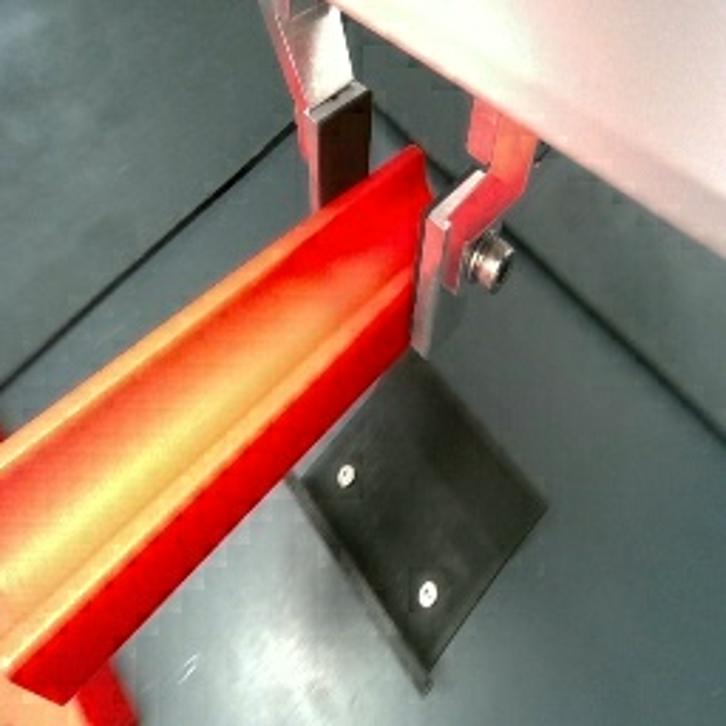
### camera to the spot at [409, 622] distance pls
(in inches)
Looks like 10.5 in.

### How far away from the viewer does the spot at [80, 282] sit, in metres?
That's 0.362 m.

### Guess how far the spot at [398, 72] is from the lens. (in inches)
About 15.4 in from the camera.

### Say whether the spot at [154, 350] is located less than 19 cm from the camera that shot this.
Yes.

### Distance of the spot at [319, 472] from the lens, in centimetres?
It's 30.2 cm away.

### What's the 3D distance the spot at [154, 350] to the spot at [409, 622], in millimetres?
Around 210 mm, point to point.

